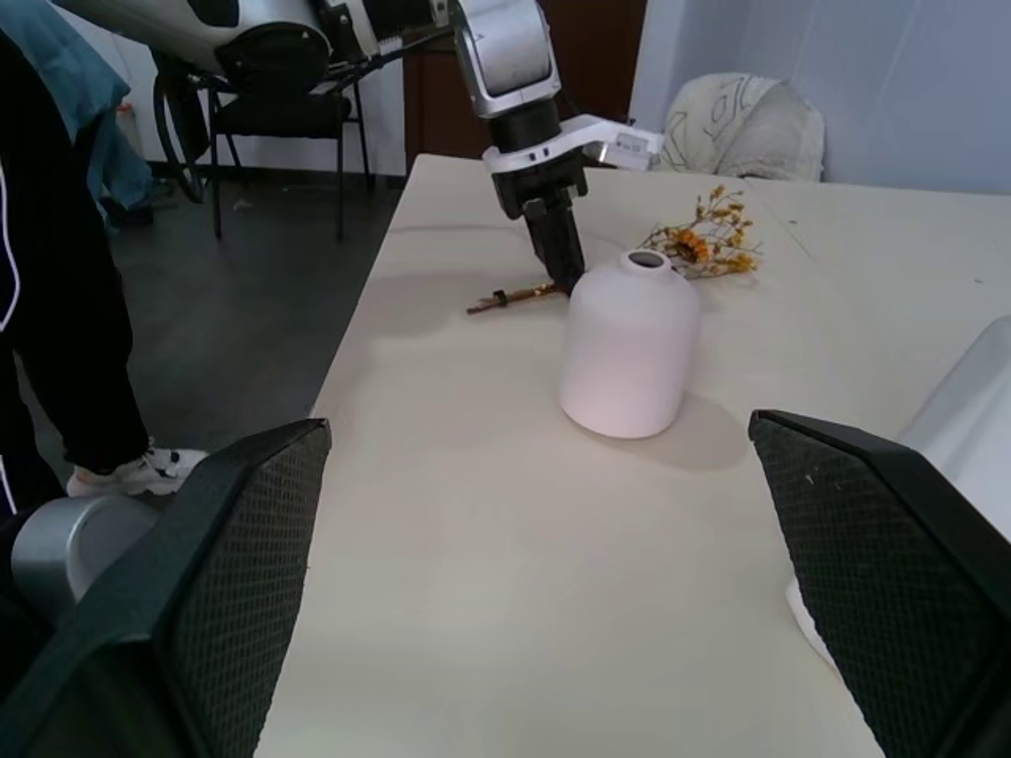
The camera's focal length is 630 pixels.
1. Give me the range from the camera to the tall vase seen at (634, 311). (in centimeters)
31.0 cm
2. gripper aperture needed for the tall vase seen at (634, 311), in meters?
0.066 m
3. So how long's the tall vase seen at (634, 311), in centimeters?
10.0 cm
